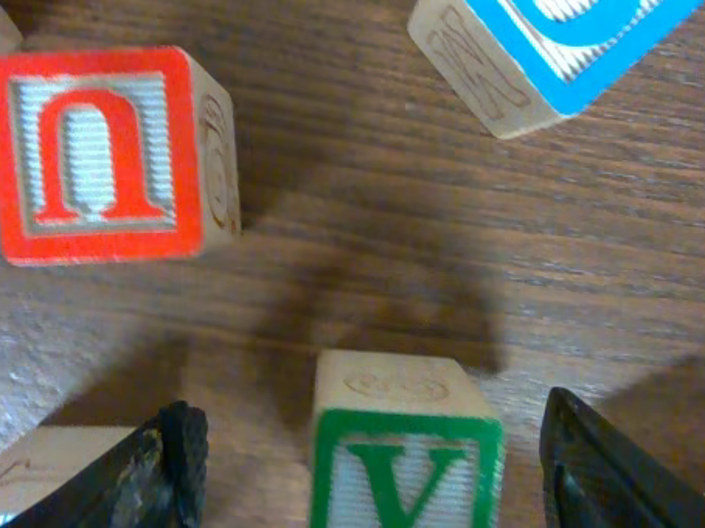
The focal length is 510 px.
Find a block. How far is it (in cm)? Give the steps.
Location: (409, 429)
Edge pixels: (314, 438), (504, 443)
Size in pixels = √((504 - 314)² + (443 - 438)²) = 190 px
Physical size ≈ 3.0 cm
Depth = focal length × physical size / size in pixels = 510 × 3.0 / 190 = 8.1 cm
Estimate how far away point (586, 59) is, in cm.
7.5
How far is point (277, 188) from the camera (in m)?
0.106
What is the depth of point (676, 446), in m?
0.115
